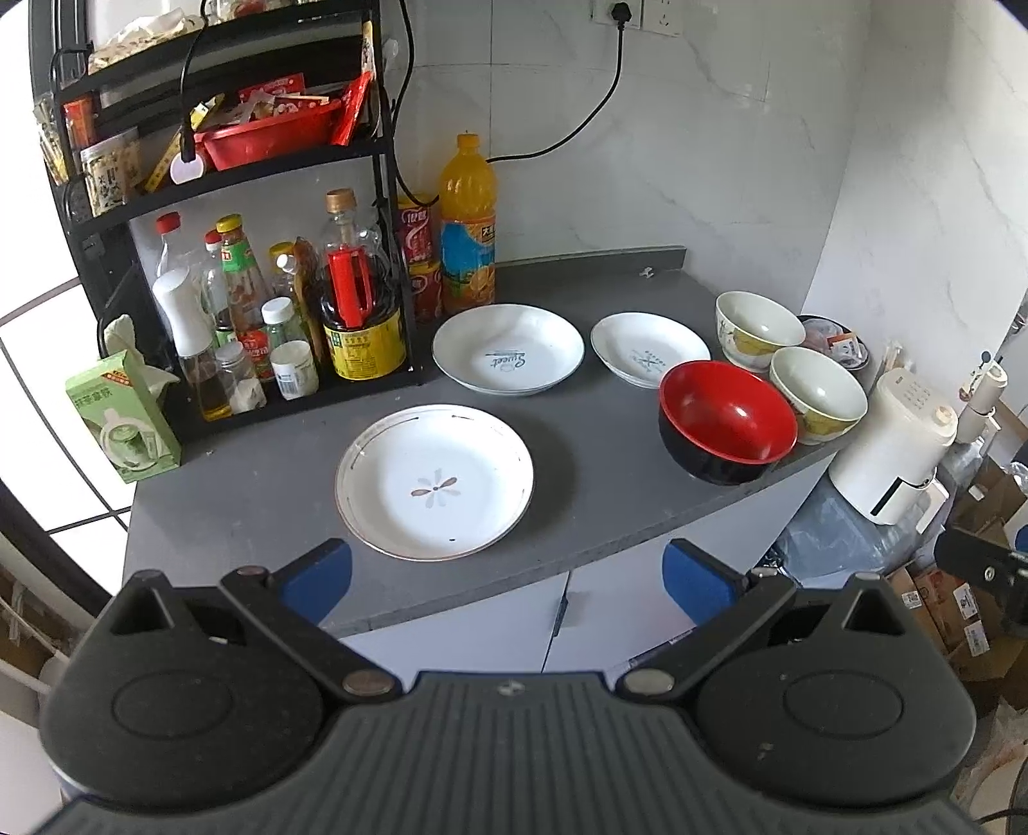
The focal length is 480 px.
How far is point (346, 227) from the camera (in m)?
0.477
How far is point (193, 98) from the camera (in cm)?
38.8
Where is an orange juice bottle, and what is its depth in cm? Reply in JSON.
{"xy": [469, 181], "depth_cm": 57.9}
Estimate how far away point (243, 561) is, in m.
0.417
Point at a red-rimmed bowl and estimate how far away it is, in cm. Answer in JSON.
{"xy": [726, 424], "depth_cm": 54.2}
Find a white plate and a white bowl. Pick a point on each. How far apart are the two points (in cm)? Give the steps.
White plate: at (434, 482), depth ≈ 49.4 cm
White bowl: at (822, 392), depth ≈ 57.8 cm
Difference across the image ≈ 53.7 cm
Depth difference = 57.8 − 49.4 = 8.4 cm
Total distance = √(difference across the image² + depth difference²) = √(53.7² + 8.4²) = 54.4 cm
